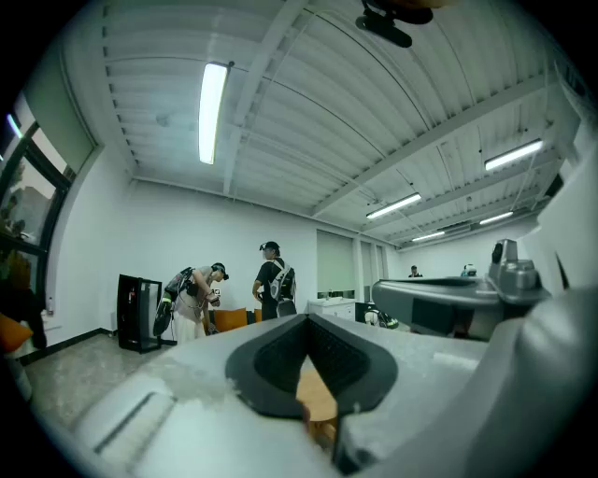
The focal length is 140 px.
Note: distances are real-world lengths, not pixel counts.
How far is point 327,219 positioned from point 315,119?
2.311 metres

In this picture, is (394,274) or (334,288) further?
(394,274)

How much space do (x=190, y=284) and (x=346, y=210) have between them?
317.0 centimetres

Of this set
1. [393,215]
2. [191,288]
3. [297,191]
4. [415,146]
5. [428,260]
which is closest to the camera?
[191,288]

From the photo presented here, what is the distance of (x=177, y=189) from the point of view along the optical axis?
1.954m

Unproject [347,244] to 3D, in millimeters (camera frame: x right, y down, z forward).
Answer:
(1332, 32, 4032)

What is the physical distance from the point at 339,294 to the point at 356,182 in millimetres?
2761

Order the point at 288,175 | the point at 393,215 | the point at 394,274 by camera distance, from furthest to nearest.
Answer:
the point at 394,274, the point at 393,215, the point at 288,175

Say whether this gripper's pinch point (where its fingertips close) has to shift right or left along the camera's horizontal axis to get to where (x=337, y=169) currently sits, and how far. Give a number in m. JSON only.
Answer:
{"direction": "right", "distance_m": 0.542}

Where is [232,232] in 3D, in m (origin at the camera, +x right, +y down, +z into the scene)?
(-1.249, -0.183, 2.372)

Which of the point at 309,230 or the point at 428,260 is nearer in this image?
the point at 309,230

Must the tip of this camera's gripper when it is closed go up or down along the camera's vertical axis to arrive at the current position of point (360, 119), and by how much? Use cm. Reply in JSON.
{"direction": "up", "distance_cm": 142.4}

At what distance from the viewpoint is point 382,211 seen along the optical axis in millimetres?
2467

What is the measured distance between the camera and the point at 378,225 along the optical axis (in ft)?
11.552

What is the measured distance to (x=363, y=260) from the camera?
14.099 feet

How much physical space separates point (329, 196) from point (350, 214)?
0.963 meters

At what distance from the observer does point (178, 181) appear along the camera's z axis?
6.051 ft

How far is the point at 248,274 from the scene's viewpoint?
235.3 cm

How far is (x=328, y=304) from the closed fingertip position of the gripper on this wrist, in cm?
264.2

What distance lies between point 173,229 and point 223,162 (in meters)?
1.351

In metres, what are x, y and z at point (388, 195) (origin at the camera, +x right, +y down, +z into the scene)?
(1.720, -0.950, 2.475)

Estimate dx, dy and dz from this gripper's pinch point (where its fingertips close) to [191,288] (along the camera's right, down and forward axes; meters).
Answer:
(-1.059, 0.383, 0.991)

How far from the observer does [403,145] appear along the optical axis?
4.568 ft

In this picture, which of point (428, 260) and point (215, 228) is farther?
point (428, 260)

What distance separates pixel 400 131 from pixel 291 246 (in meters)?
2.622

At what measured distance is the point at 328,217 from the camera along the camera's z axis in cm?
340.5

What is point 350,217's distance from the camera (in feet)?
11.420
